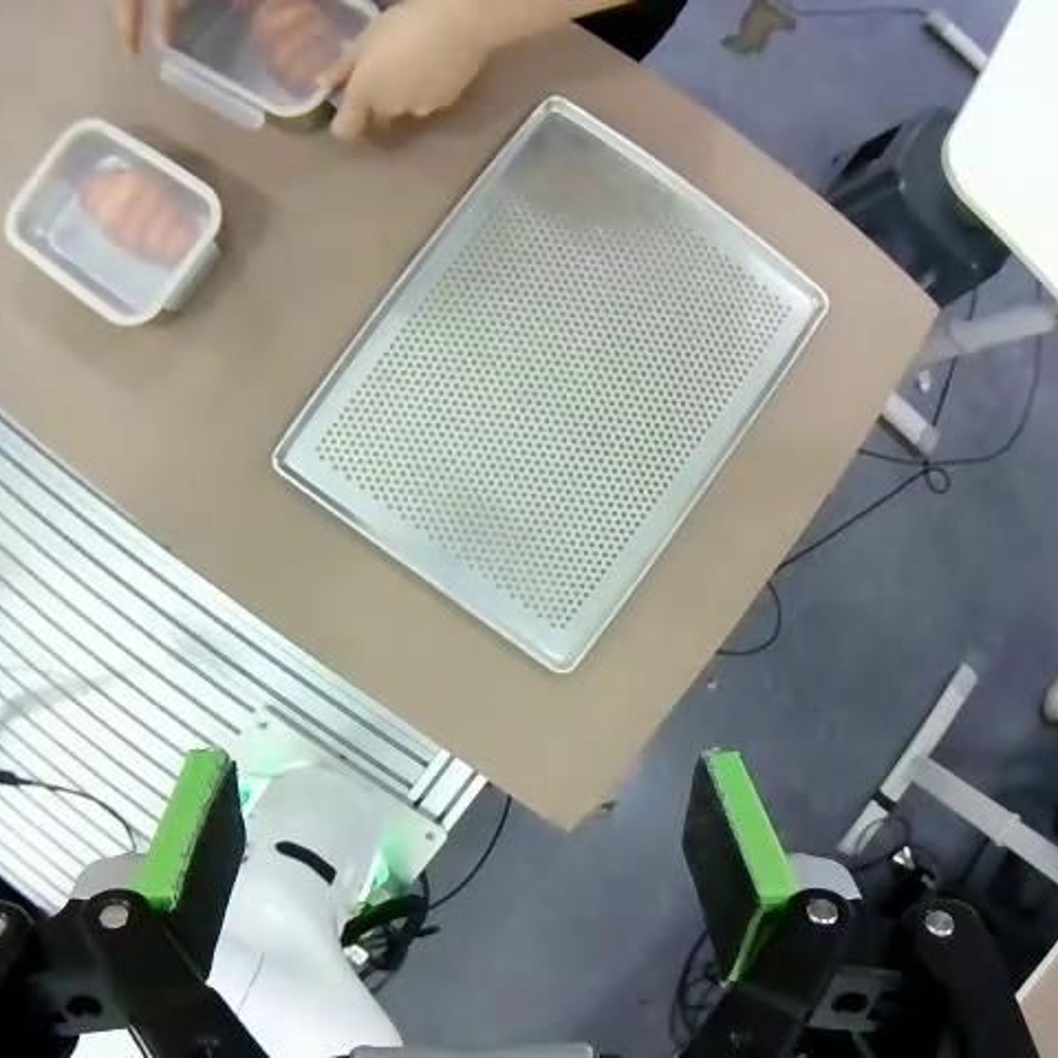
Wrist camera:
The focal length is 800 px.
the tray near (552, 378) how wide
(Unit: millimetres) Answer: 307 millimetres
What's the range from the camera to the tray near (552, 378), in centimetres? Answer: 64.7 centimetres
